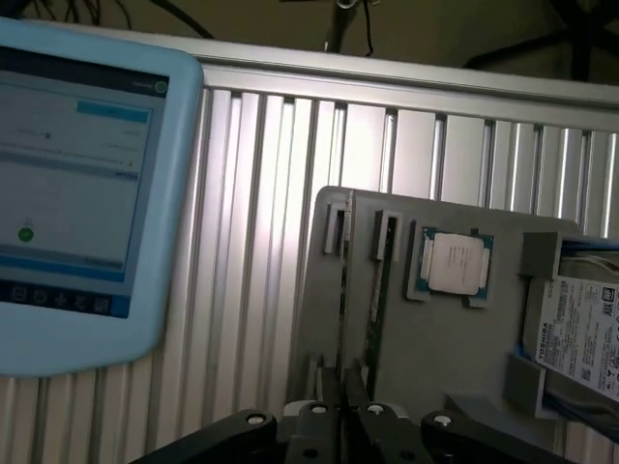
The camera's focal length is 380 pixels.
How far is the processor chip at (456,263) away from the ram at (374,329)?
Roughly 7.5 centimeters
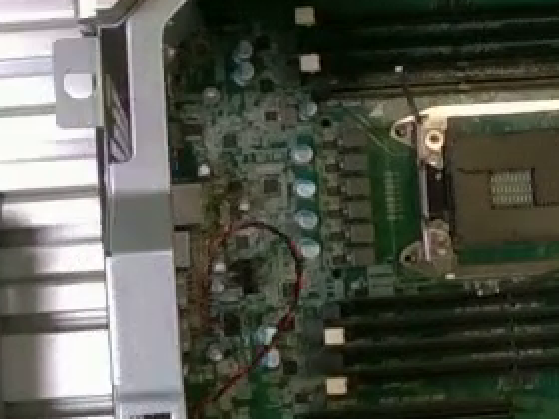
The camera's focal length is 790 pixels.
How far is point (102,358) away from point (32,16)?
Roughly 16.5 centimeters
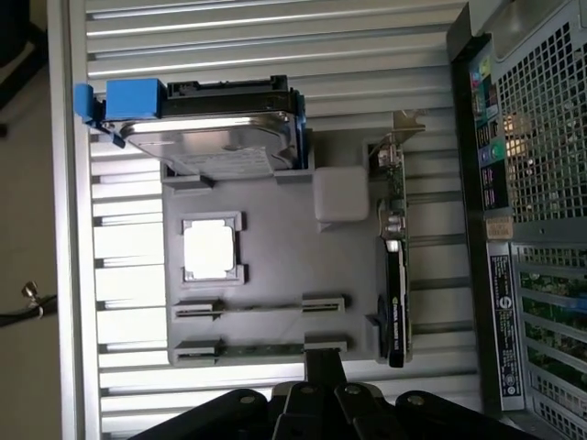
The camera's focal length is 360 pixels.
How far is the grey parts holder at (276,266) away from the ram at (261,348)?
Roughly 7.5 centimeters
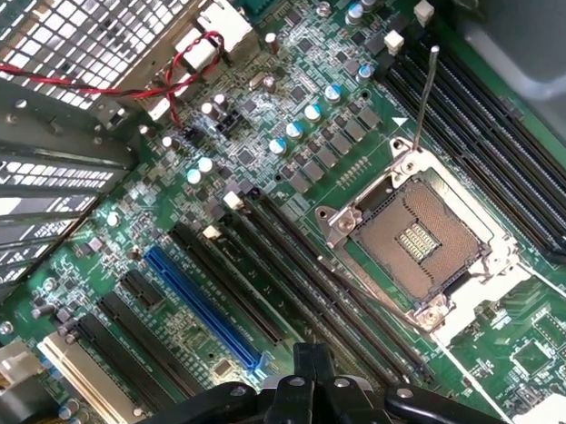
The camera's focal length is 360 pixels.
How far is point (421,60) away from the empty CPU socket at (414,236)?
Roughly 9.5 centimeters
